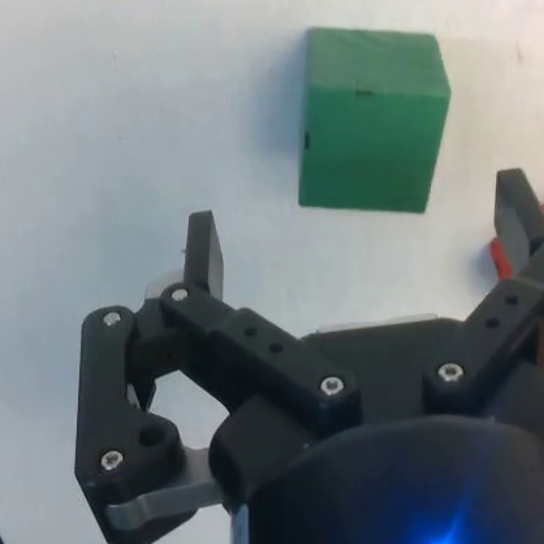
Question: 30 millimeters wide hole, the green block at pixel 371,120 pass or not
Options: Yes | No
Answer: No

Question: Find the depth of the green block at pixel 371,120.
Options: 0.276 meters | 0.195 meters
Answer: 0.276 meters

